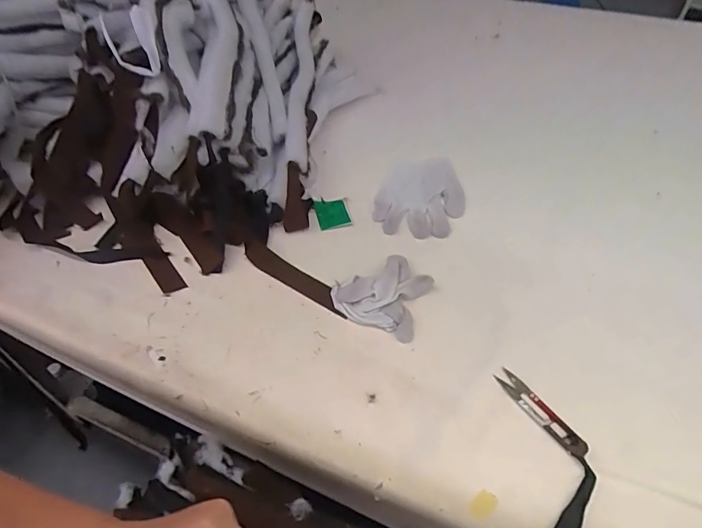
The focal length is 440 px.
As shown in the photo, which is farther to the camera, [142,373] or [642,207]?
[642,207]

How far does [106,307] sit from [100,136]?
0.26 meters

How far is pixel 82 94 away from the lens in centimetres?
64.5

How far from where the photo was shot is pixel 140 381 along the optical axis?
0.47m

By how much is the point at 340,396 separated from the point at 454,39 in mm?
905

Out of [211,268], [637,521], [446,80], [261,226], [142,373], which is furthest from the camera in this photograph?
[446,80]

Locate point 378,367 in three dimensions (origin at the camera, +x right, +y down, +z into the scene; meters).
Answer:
(0.029, 0.109, 0.467)

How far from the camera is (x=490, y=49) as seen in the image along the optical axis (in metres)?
1.06

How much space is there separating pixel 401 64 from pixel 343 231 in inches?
19.45

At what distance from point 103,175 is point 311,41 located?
0.47 meters

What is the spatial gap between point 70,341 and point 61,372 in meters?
0.84

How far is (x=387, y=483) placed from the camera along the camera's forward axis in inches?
15.31

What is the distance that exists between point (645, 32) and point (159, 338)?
122.5 centimetres

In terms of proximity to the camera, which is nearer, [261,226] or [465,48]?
[261,226]

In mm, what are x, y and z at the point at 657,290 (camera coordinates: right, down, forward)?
(370, 32, 536)

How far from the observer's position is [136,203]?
620 millimetres

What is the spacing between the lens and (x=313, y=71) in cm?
80.5

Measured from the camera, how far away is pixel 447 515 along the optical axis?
37.2cm

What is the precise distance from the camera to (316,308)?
1.714 feet

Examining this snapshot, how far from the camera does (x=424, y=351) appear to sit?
1.566ft

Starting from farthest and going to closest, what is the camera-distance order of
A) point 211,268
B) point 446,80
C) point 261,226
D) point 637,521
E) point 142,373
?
point 446,80
point 261,226
point 211,268
point 142,373
point 637,521

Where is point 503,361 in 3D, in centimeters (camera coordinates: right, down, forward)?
(16.1, 10.3, 46.7)

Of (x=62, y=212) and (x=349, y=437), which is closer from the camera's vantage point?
(x=349, y=437)
